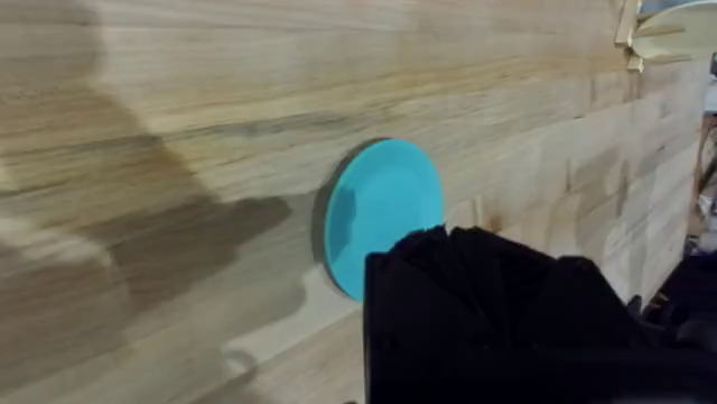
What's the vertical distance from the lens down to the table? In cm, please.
Around 19.9 cm.
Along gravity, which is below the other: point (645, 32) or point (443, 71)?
Point (443, 71).
